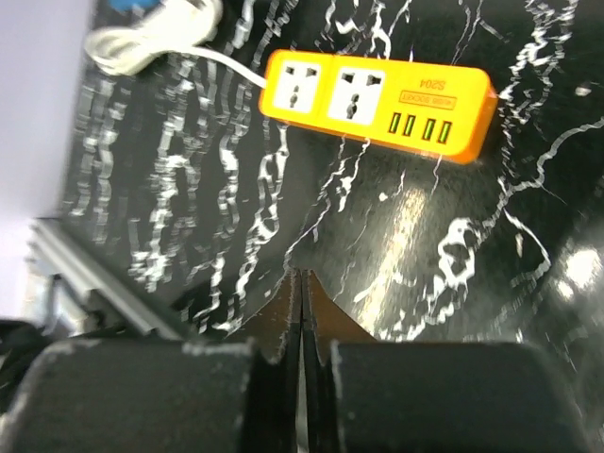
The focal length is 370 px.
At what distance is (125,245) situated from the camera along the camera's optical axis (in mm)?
450

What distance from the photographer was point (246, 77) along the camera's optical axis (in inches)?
13.12

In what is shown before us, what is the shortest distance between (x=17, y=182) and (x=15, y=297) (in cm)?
20.4

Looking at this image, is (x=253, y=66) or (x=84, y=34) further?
(x=84, y=34)

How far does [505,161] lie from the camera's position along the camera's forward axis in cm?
21.9

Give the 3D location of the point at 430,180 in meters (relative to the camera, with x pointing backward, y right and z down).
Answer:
(-0.244, 0.083, -0.033)

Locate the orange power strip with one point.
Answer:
(377, 94)

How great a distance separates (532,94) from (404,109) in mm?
72

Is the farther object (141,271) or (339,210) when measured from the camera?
(141,271)

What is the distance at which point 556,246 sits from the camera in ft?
0.674

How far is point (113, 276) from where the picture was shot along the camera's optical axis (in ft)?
1.527

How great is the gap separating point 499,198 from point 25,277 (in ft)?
2.351

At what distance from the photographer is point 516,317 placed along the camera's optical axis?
0.712ft

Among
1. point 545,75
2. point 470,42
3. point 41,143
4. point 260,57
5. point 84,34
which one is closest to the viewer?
point 545,75

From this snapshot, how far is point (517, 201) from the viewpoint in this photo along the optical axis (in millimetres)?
216

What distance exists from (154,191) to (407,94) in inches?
11.93

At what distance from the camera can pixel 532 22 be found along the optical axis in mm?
210

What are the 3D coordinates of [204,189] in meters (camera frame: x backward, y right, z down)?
(-0.367, -0.101, -0.041)

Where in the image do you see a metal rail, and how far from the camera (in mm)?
(86,274), 501 mm
